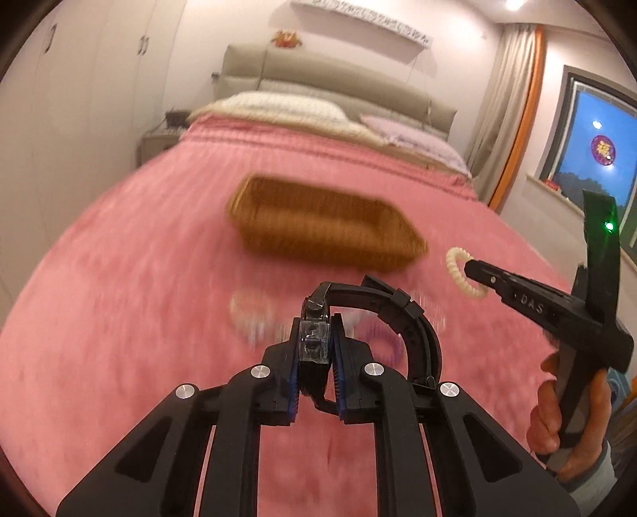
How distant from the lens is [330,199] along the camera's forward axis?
0.441 m

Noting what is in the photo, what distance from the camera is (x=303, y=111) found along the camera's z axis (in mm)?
1079

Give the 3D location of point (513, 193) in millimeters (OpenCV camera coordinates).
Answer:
(1711, -610, 1583)

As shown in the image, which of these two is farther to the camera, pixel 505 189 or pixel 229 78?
pixel 505 189

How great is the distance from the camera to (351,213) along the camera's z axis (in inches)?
17.94

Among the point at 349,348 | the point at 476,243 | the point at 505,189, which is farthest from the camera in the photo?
the point at 505,189

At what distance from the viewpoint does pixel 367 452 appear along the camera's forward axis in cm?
15.2

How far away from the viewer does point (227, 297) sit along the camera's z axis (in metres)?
0.252

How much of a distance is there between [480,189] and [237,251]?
2339 millimetres

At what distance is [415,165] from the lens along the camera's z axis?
1.247 m

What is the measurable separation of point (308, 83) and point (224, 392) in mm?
1847

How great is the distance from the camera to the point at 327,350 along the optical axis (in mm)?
93

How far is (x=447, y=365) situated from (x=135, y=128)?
6.332ft

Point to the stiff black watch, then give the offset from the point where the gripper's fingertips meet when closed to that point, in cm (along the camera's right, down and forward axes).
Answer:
(398, 318), offset (3.8, -0.8, -1.9)

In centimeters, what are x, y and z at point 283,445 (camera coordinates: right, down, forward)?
(-2.7, 13.7, 14.6)

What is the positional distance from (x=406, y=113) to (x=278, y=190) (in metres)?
1.750

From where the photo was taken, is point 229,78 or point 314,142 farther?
point 229,78

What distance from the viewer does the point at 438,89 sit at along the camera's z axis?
5.262 ft
